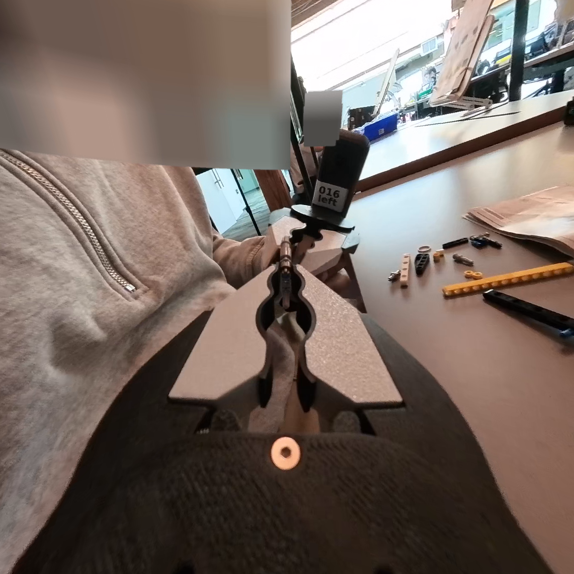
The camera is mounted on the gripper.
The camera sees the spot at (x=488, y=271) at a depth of 257mm.
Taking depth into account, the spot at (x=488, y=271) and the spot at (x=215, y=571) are 321mm apart.
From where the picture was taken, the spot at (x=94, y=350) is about 158mm away.
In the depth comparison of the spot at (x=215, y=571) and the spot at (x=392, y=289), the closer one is the spot at (x=215, y=571).
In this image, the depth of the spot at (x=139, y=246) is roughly 226mm.
